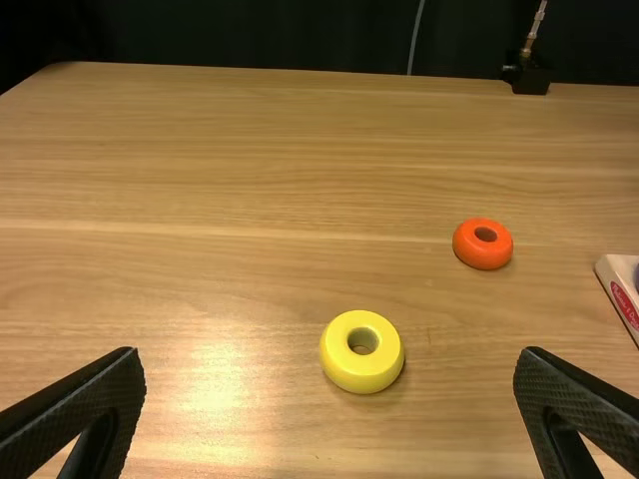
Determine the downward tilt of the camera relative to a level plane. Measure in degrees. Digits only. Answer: 43
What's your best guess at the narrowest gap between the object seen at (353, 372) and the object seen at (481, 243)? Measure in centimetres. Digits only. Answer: 9.3
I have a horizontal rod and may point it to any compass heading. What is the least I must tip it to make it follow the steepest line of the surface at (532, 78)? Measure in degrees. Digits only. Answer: 86
